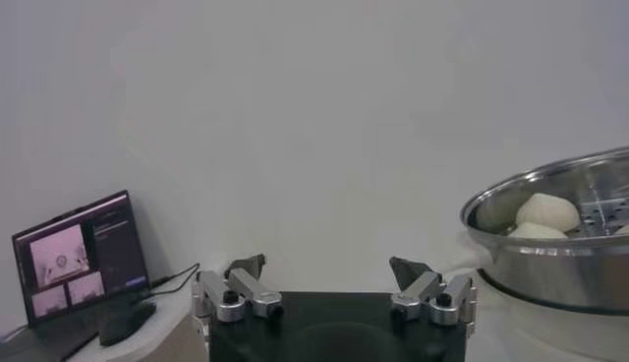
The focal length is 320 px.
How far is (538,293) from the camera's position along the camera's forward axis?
0.330m

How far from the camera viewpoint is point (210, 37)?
768mm

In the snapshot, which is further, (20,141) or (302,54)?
(20,141)

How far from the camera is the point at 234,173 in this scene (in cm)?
79.3

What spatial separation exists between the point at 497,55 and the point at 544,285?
1.787 ft

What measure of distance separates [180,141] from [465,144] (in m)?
0.675

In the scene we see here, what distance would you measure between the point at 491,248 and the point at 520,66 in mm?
500

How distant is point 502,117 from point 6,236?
130.8 cm

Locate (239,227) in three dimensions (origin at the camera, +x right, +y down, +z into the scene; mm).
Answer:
(-191, 113, 805)

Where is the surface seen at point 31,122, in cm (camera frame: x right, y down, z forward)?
(-74.8, -15.7, 84.2)

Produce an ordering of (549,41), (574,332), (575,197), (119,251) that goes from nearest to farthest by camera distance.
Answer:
(574,332)
(575,197)
(549,41)
(119,251)

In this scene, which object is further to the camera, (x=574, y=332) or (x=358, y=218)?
(x=358, y=218)

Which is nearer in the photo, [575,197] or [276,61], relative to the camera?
[575,197]

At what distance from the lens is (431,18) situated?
2.289ft

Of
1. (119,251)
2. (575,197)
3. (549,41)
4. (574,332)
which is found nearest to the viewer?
(574,332)

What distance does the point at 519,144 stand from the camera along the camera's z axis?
2.278 feet

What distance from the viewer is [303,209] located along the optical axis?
2.562 feet

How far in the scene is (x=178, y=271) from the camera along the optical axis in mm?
834

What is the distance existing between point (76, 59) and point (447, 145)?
3.072ft

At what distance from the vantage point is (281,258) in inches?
31.43

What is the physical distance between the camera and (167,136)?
0.804 m

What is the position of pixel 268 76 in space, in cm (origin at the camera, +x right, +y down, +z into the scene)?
(-11.1, -24.9, 76.0)

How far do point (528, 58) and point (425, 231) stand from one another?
0.426 m
